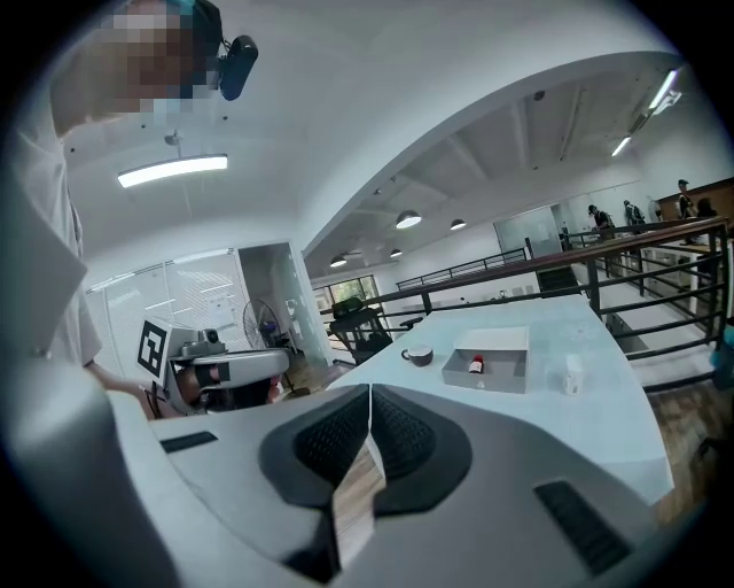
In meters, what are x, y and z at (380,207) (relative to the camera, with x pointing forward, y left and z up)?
(4.880, -0.308, 2.685)

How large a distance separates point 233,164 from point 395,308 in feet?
20.285

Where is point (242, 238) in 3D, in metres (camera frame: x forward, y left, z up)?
(2.309, 2.015, 0.920)

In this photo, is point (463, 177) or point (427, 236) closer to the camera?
point (463, 177)

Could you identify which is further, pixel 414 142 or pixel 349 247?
pixel 349 247

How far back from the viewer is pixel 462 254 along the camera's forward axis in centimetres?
605.6

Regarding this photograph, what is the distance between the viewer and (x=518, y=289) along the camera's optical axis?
474.8 cm

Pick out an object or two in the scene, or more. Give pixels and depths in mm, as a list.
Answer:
- box (494, 365): 467 mm

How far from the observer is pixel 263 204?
252.6 centimetres

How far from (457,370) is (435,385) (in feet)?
0.302

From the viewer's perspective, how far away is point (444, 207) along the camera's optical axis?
573.0 centimetres

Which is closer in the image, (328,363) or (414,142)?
(414,142)

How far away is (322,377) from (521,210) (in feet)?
23.918

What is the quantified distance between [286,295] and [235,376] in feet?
12.477

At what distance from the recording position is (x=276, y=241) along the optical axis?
8.706ft

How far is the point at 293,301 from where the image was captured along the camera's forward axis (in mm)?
3311

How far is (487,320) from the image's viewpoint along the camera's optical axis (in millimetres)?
837

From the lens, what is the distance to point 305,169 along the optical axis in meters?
2.394
